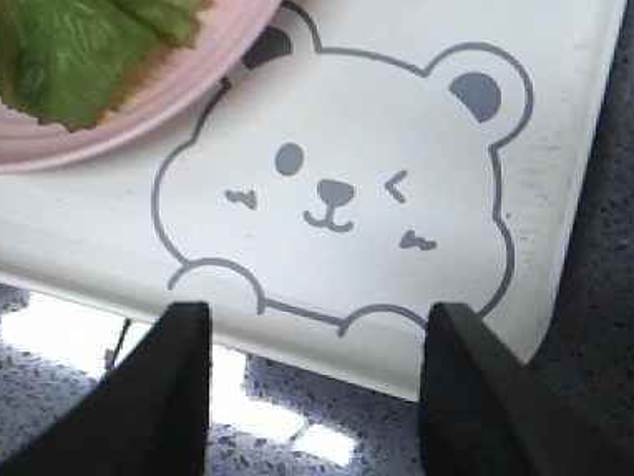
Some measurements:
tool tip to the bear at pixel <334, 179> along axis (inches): 5.4
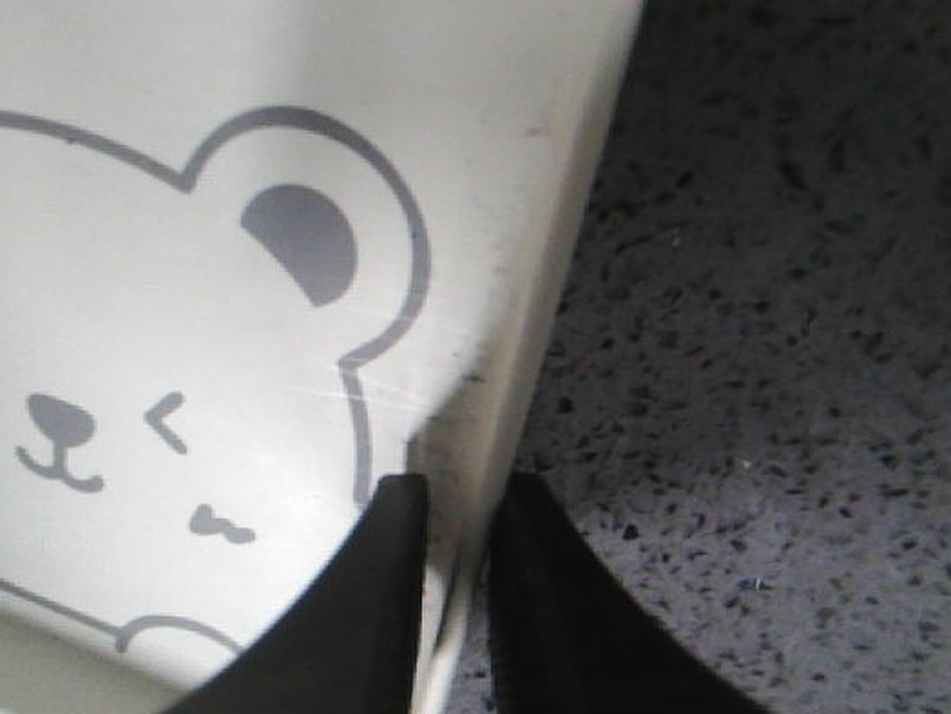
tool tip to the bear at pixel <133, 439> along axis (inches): 1.1
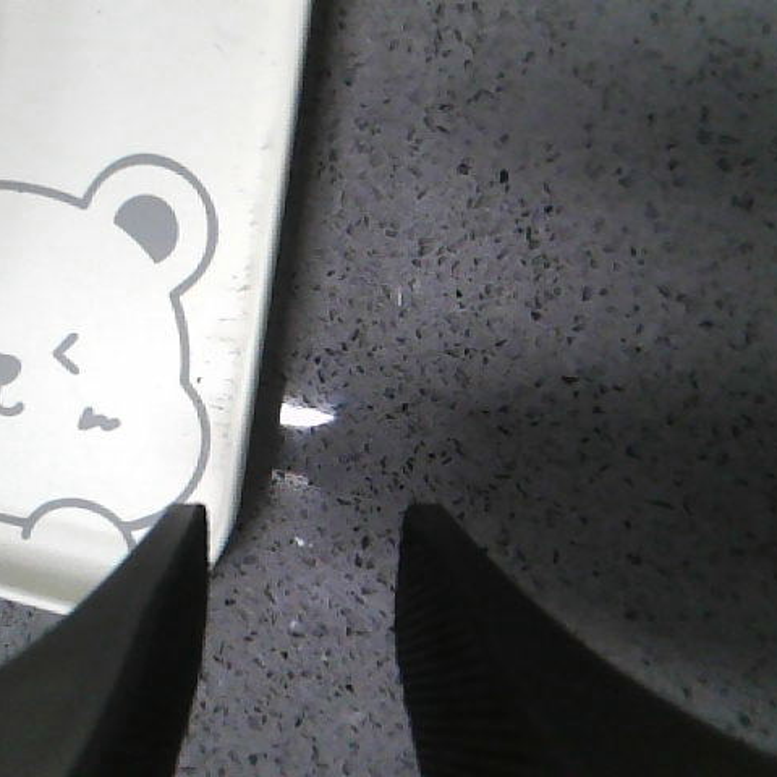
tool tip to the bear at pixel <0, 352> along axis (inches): 3.6
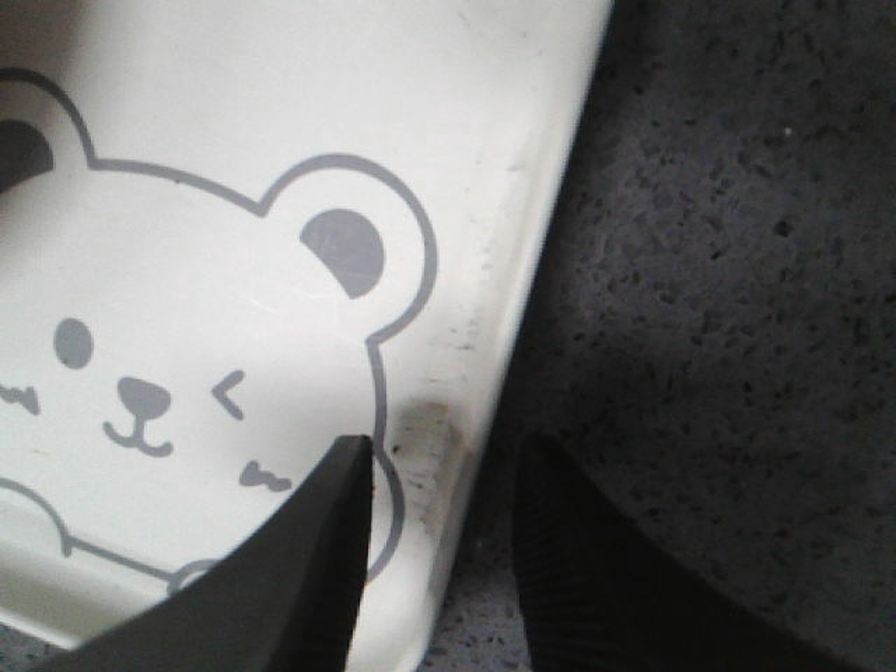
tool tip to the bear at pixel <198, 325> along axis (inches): 1.0
